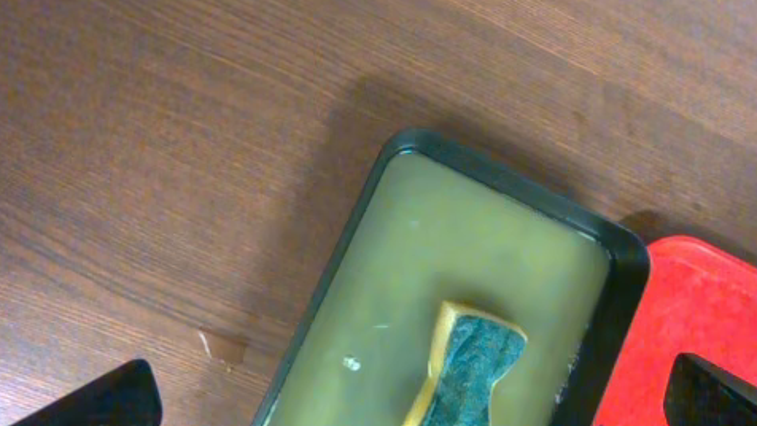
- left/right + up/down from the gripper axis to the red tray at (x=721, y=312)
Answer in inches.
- 8.9 inches right, 6.6 inches down
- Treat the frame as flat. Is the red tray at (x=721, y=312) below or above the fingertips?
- above
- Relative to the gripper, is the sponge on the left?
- no
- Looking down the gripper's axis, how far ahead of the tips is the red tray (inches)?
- 9.2 inches
